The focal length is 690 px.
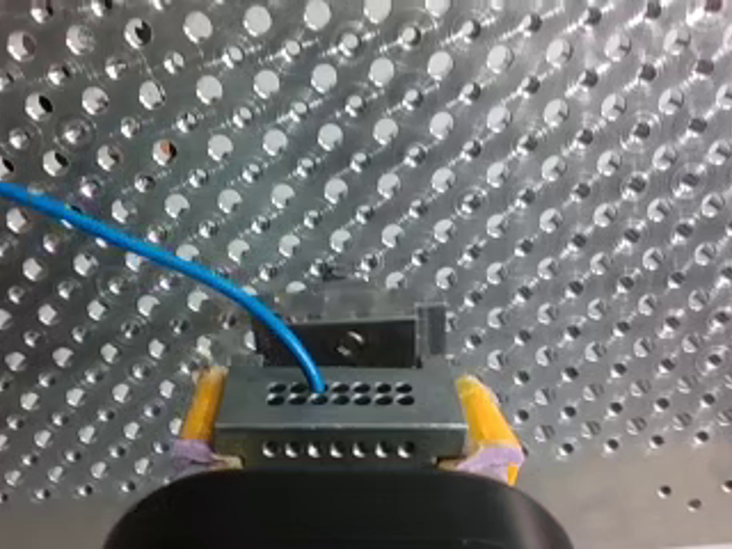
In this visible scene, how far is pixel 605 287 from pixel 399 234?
0.279ft

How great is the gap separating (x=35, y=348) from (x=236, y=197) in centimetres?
10.8

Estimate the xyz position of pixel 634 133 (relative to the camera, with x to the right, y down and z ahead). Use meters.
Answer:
(0.095, -0.050, 0.253)

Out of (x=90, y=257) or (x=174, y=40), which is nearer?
(x=174, y=40)

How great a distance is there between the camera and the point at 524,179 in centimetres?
25.7

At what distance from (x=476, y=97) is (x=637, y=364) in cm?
13.3

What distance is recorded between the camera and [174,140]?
0.24 metres

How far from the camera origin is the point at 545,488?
319mm

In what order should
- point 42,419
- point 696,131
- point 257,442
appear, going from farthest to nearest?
point 42,419
point 696,131
point 257,442

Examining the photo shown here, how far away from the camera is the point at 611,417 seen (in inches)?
11.96

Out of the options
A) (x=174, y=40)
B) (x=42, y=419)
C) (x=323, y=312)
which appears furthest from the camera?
(x=42, y=419)

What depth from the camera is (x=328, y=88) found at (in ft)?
0.79

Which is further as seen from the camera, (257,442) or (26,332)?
(26,332)

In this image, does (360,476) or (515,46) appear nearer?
(360,476)

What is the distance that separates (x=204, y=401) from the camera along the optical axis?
0.13 metres

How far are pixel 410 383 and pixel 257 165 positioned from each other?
143 millimetres

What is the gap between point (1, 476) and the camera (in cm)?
30.2

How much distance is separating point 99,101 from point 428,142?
0.12m

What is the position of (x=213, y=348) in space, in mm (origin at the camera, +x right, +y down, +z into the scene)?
(-63, 31, 281)

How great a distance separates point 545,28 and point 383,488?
19.0cm

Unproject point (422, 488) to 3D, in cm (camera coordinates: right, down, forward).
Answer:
(0.8, 2.9, 9.2)

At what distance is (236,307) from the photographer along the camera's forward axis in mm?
274

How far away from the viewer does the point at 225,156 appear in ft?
0.81
